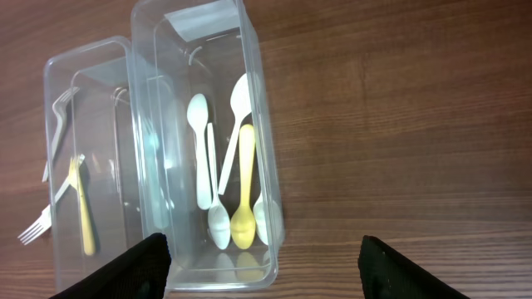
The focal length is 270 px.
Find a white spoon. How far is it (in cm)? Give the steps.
Location: (198, 110)
Opposite edges: (197, 94), (201, 208)
Size in pixels = √((201 - 197)² + (208 - 94)²) = 114 px
True size ≈ 15.9 cm
Distance from the camera = focal length · true size / size in pixels = 270 · 15.9 / 114 = 37.7 cm
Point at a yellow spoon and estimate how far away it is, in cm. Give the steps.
Location: (243, 220)
Opposite edges: (243, 126), (243, 248)
Size in pixels = 248 - 126 = 122 px
True size ≈ 15.7 cm
Distance from the camera = focal length · true size / size in pixels = 270 · 15.7 / 122 = 34.7 cm
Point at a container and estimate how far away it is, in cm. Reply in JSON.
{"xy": [193, 52], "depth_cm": 39.3}
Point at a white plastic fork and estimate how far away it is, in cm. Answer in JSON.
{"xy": [61, 102], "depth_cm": 35.2}
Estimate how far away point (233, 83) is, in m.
0.374
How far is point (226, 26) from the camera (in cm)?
36.5
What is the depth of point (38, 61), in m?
0.478
